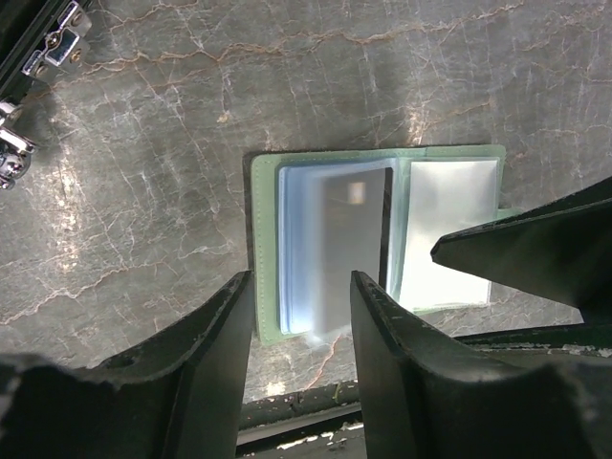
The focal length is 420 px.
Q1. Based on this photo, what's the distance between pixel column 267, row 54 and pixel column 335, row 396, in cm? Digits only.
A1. 20.6

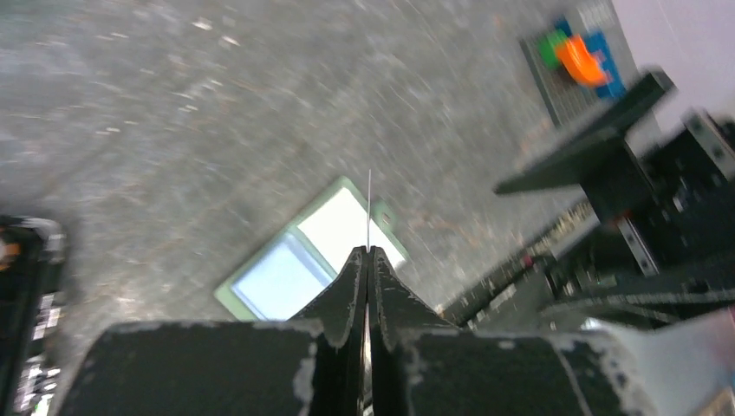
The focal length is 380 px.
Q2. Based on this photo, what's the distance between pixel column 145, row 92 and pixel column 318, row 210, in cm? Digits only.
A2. 17.2

